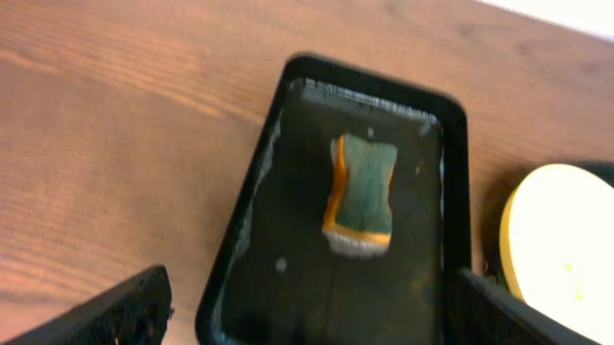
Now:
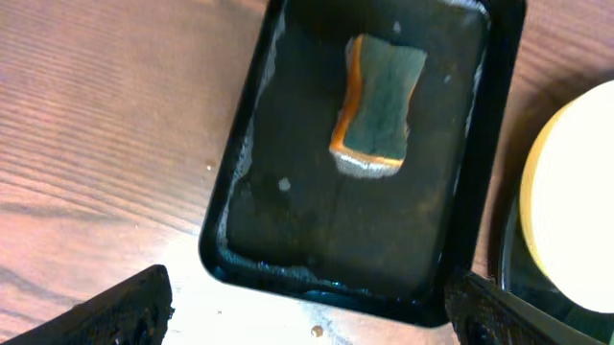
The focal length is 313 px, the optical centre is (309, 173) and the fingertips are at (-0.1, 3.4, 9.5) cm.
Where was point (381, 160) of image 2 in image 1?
[370, 236]
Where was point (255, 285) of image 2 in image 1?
out of view
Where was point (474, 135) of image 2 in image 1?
[449, 215]
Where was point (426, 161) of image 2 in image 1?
[411, 241]
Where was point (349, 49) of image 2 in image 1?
[333, 147]
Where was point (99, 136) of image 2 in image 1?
[105, 221]
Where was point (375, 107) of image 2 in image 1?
[360, 189]
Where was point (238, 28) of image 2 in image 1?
[241, 134]
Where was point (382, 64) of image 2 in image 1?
[362, 156]
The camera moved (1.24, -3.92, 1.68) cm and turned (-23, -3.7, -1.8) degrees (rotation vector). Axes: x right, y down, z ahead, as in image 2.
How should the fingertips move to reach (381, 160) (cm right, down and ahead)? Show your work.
In image 1: (370, 236)
Lens distortion: small
Without the rotation = (370, 236) rotated by (23, 3.7, 1.8) degrees = (391, 111)
Parallax in y = 111 - 160 = -49 px
Pixels from centre = 111 - 173 = -62 px
Depth = (focal length × move down - pixels from centre × move ahead) / parallax = (313 × (-3.92) - (-62) × 1.68) / (-49) = (-1226.96 - (-104.16)) / (-49) = -1122.8 / (-49) = 22.9 cm
Right of the camera = (x - centre x) × depth / focal length = (381 - 309) × 22.9 / 313 = 5.3 cm
Down from the camera = (y - centre y) × depth / focal length = (160 - 173) × 22.9 / 313 = -1.0 cm
From the fingertips = (right, down, depth) - fingertips = (5.3, -1.0, 22.9) - (-0.1, 3.4, 9.5) = (5.4, -4.4, 13.4) cm
Would closing now pinch that exact spot? no
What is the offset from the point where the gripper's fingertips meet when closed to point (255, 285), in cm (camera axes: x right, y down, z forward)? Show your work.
In image 1: out of view, so can't triangulate
Estimated depth ≈ 22.1 cm
Right of the camera = (x - centre x) × depth / focal length = (255 - 309) × 22.1 / 313 = -3.8 cm
Down from the camera = (y - centre y) × depth / focal length = (285 - 173) × 22.1 / 313 = 7.9 cm
From the fingertips = (right, down, depth) - fingertips = (-3.8, 7.9, 22.1) - (-0.1, 3.4, 9.5) = (-3.7, 4.5, 12.6) cm
Would closing now pinch that exact spot? no
